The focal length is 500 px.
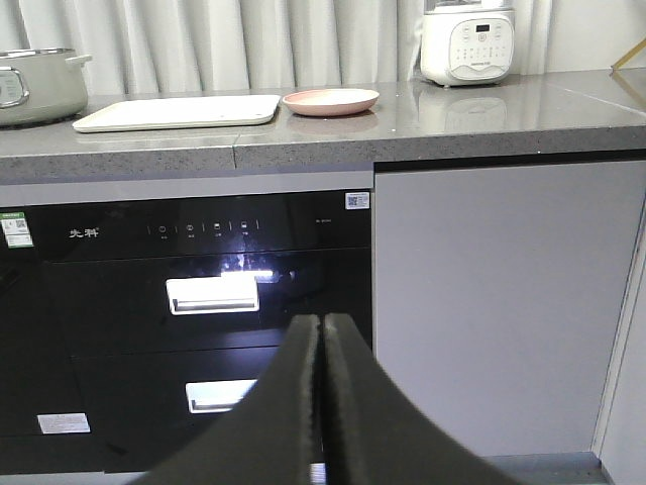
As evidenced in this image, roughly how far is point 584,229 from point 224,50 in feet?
3.255

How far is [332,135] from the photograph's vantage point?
2.758ft

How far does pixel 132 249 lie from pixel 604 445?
102.4 centimetres

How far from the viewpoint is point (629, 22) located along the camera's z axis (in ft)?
4.361

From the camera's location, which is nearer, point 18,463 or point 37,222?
point 37,222

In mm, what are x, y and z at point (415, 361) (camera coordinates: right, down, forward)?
(185, 265, 1000)

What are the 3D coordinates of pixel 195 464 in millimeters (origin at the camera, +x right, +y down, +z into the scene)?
(-15, 29, 62)

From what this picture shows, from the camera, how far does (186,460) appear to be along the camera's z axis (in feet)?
0.206

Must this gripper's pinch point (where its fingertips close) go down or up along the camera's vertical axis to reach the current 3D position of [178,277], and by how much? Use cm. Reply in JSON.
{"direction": "down", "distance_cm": 6.0}

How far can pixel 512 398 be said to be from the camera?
1041 millimetres

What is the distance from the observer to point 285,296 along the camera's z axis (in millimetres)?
943

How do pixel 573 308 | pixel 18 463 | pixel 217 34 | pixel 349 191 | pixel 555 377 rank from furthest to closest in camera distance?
pixel 217 34 > pixel 18 463 > pixel 555 377 > pixel 573 308 > pixel 349 191

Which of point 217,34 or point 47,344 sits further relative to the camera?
point 217,34

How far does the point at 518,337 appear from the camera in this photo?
0.975 meters

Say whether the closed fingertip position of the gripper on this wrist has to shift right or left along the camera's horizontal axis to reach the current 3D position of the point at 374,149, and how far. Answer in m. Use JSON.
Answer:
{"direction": "right", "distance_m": 0.085}

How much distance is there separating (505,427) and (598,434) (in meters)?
0.195

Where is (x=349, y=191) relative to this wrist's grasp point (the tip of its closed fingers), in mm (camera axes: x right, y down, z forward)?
(47, -93, 738)

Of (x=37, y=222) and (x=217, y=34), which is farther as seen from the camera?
(x=217, y=34)

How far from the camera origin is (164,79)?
1414 mm

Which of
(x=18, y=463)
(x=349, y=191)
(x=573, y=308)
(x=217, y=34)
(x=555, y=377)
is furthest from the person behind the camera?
(x=217, y=34)

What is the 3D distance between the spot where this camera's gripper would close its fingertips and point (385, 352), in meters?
0.906

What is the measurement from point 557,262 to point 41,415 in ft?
3.506

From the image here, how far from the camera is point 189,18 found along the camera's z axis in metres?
1.339

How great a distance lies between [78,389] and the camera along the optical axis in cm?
102.8

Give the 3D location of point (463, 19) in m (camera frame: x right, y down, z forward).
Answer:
(0.319, -0.470, 1.138)

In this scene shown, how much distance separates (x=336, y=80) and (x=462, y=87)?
351 millimetres

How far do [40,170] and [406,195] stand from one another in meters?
0.602
